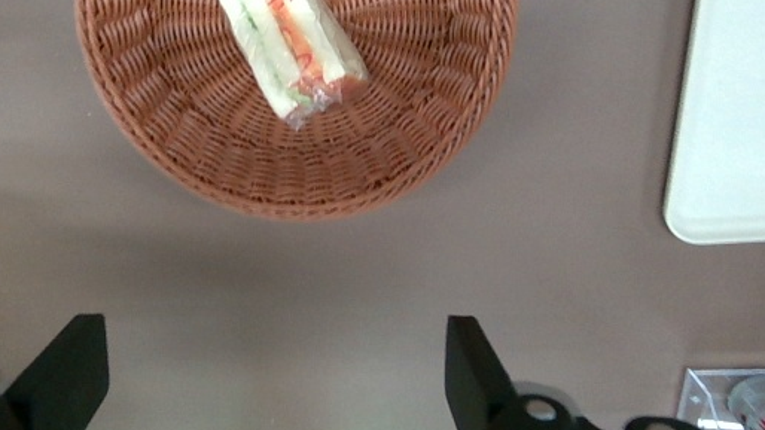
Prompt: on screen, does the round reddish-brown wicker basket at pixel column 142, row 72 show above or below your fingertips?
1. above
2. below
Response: 1

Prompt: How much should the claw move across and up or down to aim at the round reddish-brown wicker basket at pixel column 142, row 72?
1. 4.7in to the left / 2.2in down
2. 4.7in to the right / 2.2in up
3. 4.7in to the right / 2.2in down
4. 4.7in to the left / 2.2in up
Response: 4

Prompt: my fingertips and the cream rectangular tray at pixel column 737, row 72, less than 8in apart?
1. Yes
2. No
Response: 2

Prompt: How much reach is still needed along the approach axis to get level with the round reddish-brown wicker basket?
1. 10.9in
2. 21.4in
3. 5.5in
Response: 1

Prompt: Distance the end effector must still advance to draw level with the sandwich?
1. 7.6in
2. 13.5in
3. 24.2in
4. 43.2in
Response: 1

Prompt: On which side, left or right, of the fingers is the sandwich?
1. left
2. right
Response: 1

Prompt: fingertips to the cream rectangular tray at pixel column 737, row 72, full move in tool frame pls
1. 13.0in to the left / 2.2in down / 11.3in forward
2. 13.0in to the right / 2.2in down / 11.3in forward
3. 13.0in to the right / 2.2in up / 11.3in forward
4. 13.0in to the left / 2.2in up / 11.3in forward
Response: 3

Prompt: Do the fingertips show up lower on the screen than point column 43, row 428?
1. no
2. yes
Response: 1

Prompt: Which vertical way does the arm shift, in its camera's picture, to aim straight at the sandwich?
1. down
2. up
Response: 2

